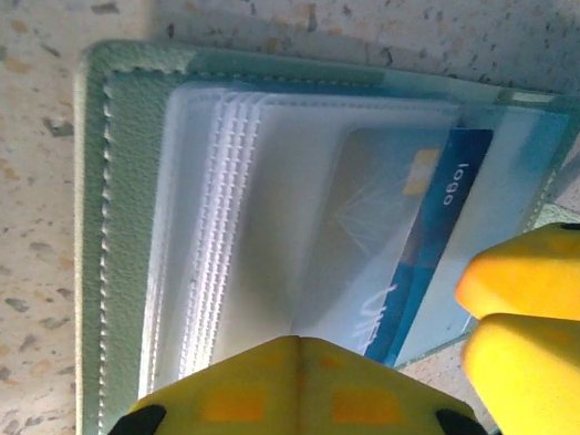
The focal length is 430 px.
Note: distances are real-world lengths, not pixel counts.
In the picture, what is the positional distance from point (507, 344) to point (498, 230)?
66 mm

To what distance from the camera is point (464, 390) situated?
0.25 metres

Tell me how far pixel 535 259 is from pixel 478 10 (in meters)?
0.07

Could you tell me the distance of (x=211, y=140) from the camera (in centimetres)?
6.3

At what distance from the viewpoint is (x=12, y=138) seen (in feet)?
0.19

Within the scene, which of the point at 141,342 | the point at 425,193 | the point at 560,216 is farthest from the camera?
the point at 560,216

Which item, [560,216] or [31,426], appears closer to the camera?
[31,426]

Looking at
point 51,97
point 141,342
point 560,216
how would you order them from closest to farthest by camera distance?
point 51,97 → point 141,342 → point 560,216

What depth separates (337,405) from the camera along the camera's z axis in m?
0.07

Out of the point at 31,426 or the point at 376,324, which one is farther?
the point at 376,324

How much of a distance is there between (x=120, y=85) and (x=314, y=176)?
34 mm

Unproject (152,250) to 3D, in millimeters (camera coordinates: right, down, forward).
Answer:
(-22, 5, 70)

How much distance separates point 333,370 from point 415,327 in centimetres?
7.7

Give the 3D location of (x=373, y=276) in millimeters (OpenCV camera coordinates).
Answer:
(20, 14, 104)

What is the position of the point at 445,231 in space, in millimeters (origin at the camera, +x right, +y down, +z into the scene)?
(43, 4, 119)

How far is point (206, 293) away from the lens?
7.8cm

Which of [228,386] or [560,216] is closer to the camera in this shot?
[228,386]

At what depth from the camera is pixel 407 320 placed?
13.4cm

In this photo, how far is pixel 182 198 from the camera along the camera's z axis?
6.7 centimetres

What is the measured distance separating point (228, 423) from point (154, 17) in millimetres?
59

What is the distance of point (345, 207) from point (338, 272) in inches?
0.67

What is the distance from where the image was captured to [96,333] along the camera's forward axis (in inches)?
2.93

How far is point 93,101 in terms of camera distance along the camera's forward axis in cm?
5.7
